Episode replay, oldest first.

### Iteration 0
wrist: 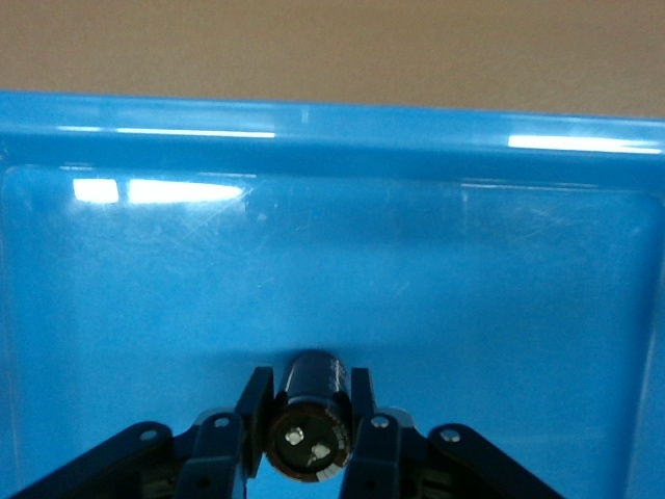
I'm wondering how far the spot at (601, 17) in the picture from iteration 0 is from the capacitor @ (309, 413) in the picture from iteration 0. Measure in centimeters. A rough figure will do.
19 centimetres

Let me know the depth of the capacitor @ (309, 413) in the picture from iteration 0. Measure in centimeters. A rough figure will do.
13 centimetres


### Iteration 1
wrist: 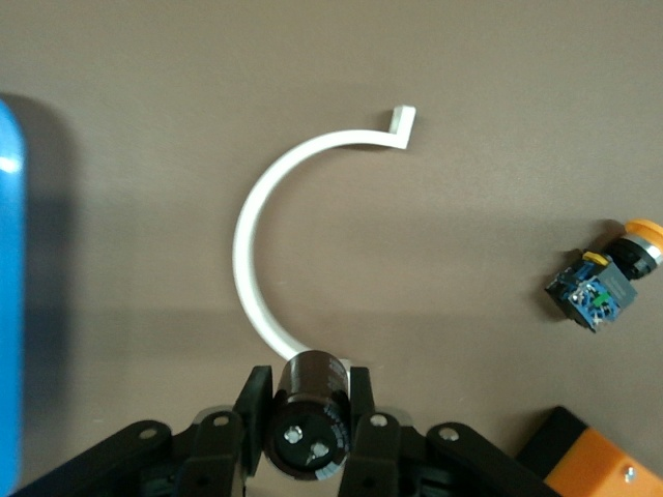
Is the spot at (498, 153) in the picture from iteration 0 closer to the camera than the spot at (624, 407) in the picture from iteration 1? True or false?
true

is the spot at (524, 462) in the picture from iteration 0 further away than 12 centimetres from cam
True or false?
true

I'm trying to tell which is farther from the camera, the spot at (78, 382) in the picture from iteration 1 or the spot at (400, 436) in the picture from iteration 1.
the spot at (78, 382) in the picture from iteration 1

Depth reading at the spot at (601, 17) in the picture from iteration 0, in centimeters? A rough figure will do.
16 centimetres

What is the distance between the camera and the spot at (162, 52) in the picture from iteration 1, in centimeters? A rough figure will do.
24 centimetres

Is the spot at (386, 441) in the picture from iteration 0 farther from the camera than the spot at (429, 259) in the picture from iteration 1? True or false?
false

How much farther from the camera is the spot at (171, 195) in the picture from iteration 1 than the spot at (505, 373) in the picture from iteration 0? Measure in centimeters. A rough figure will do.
7 centimetres

